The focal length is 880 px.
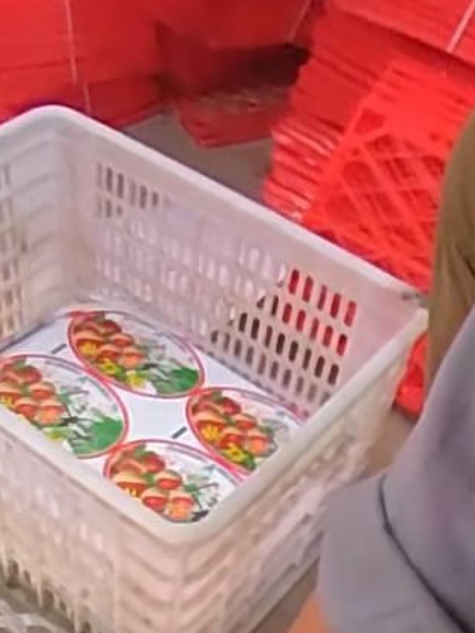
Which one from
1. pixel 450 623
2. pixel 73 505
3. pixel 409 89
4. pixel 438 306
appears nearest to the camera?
pixel 450 623

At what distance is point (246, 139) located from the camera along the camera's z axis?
1.458 m

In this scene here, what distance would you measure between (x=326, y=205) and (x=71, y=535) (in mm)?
539

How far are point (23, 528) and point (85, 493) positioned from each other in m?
0.144

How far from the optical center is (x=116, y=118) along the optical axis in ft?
4.595

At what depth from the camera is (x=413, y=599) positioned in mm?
375

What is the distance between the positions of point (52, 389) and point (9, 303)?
0.183 m

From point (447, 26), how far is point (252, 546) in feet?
2.237

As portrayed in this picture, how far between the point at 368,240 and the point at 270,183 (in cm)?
30.2

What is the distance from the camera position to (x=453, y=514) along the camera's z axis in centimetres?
37.9

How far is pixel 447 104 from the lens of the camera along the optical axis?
1025 millimetres

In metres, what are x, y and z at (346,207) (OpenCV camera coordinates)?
(0.121, -0.120, 1.042)

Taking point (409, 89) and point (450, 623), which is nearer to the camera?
point (450, 623)

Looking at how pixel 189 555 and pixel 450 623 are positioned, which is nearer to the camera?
pixel 450 623

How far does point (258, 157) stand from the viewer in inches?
56.13

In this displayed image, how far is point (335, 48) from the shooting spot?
1.178 metres

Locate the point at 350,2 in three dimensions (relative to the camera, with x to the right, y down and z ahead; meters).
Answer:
(0.133, -0.373, 1.144)

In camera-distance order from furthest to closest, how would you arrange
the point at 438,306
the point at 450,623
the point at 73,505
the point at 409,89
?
the point at 409,89, the point at 73,505, the point at 438,306, the point at 450,623

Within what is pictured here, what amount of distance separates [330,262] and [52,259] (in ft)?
1.227

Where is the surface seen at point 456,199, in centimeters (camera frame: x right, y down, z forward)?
(12.7, -6.6, 54.6)

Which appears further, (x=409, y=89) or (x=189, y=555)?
(x=409, y=89)

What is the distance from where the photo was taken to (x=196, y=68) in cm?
142.1

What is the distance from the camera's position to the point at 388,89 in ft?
3.548
